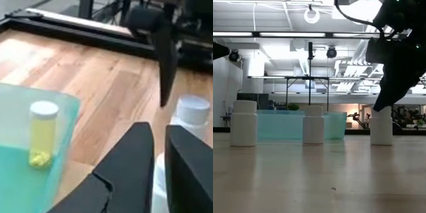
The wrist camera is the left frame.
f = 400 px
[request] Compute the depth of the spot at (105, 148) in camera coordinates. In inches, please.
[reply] 18.3 inches.
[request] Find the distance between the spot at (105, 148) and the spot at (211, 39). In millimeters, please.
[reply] 169 millimeters.
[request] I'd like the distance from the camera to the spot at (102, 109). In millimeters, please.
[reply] 549 millimeters.
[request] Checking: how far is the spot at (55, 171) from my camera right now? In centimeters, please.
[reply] 35.2 centimeters.
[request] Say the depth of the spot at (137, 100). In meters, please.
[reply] 0.589 meters.
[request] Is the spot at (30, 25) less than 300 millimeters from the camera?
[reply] No.
